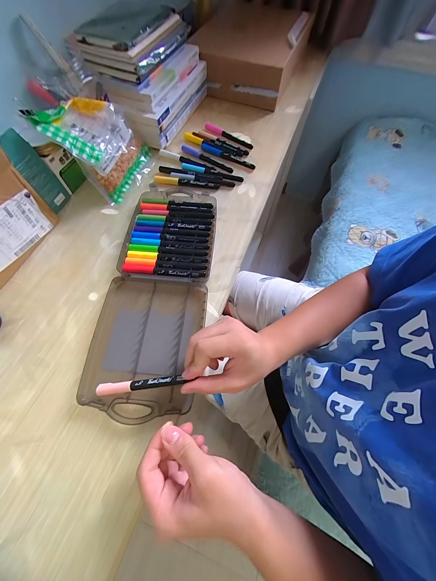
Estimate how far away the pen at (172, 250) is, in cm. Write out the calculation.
Opposite edges: (128, 247), (208, 254)
Physical span parallel to the image plane ~ 13.6 cm
Span in pixels = sqrt((208 - 128)**2 + (254 - 247)**2) = 80 px
Focal length ~ 220 px
Distance from the camera = focal length * physical span / span in pixels = 220 * 13.6 / 80 = 37.4 cm
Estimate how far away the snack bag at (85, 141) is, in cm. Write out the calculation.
Opposite edges: (21, 109), (118, 204)
Physical span parallel to the image plane ~ 25.1 cm
Span in pixels = sqrt((118 - 21)**2 + (204 - 109)**2) = 136 px
Distance from the camera = focal length * physical span / span in pixels = 220 * 25.1 / 136 = 40.6 cm
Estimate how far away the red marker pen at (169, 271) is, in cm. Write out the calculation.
Opposite edges: (122, 267), (205, 275)
Physical span parallel to the image plane ~ 13.5 cm
Span in pixels = sqrt((205 - 122)**2 + (275 - 267)**2) = 83 px
Distance from the camera = focal length * physical span / span in pixels = 220 * 13.5 / 83 = 35.8 cm
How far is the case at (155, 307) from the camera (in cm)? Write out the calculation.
Opposite edges: (187, 190), (129, 425)
Physical span parallel to the image plane ~ 39.1 cm
Span in pixels = sqrt((187 - 129)**2 + (425 - 190)**2) = 242 px
Distance from the camera = focal length * physical span / span in pixels = 220 * 39.1 / 242 = 35.5 cm
